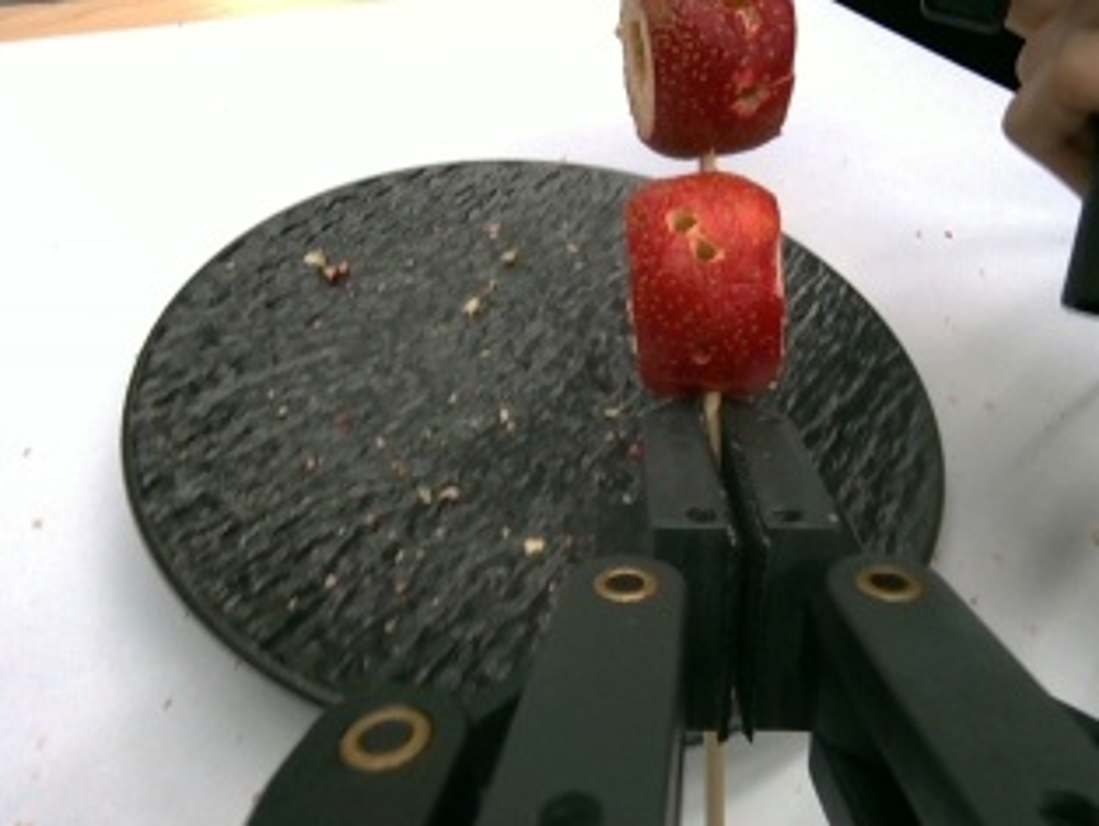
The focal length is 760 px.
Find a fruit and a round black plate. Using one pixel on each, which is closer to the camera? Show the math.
Fruit: at (701, 218), depth ≈ 8.8 cm
Round black plate: at (383, 418), depth ≈ 19.8 cm
Compare the depths: 8.8 < 19.8
Closer to the camera: fruit
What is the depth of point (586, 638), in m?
0.065
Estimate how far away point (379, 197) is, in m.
0.249
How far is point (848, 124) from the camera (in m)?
0.393
